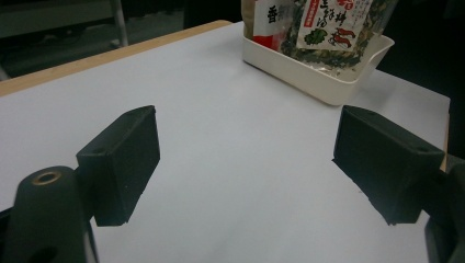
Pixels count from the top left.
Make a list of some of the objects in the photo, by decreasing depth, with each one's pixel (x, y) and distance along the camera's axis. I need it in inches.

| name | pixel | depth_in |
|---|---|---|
| seasoning packet | [330, 36] | 15.4 |
| white plastic tray | [329, 89] | 14.7 |

